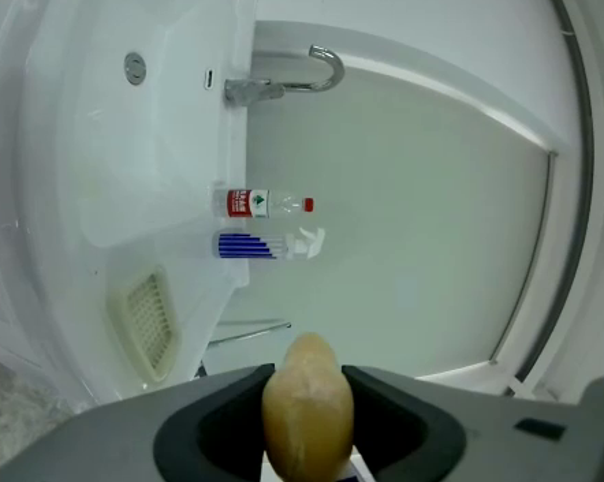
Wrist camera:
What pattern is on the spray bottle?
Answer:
Stripes
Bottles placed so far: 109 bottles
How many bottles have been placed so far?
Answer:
109 bottles
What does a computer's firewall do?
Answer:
Filters network traffic
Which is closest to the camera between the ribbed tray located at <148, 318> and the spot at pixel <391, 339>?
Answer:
the ribbed tray located at <148, 318>
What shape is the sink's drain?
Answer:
Round
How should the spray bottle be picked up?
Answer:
Grip its body, avoiding the trigger
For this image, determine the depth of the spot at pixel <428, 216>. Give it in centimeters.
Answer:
79.7cm
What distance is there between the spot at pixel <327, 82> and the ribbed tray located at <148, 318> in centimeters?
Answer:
54.0cm
